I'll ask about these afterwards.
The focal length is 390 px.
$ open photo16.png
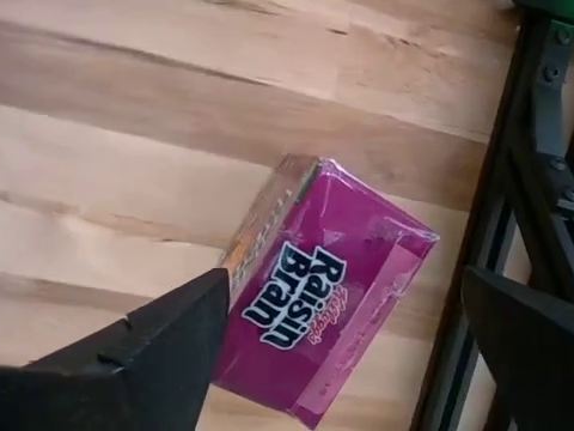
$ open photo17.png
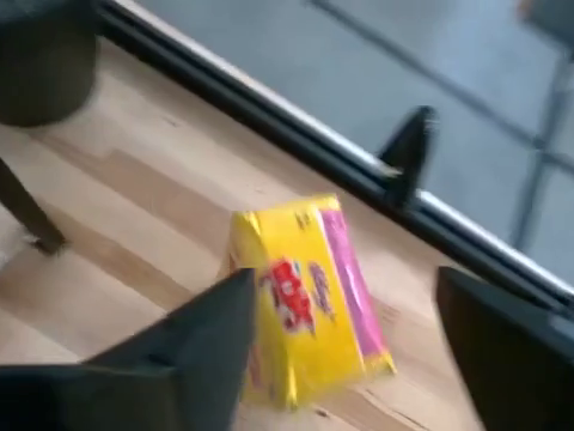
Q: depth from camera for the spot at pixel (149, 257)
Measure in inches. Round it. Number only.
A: 10
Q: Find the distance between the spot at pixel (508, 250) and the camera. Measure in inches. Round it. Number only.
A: 11
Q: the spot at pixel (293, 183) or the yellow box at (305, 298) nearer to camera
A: yellow box at (305, 298)
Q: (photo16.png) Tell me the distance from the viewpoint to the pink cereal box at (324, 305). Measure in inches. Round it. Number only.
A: 4
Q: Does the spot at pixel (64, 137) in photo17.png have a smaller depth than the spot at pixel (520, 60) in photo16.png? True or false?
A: false
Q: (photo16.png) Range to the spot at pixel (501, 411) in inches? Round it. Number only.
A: 10
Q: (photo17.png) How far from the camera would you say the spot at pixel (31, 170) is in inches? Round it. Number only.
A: 10
